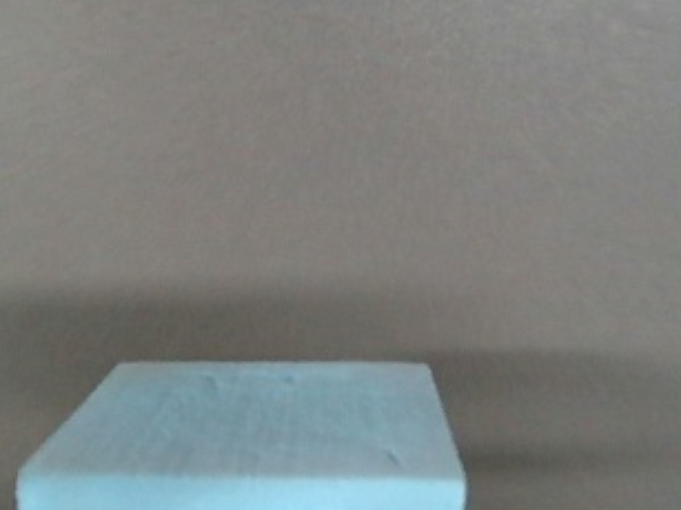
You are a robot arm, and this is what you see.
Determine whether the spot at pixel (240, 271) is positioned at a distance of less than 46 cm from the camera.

yes

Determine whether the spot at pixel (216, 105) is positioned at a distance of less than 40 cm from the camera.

yes

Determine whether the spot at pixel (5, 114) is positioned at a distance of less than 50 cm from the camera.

yes

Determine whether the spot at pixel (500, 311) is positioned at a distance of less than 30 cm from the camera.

yes

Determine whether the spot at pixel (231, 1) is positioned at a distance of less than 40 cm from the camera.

yes

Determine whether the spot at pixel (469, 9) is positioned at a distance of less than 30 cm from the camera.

yes

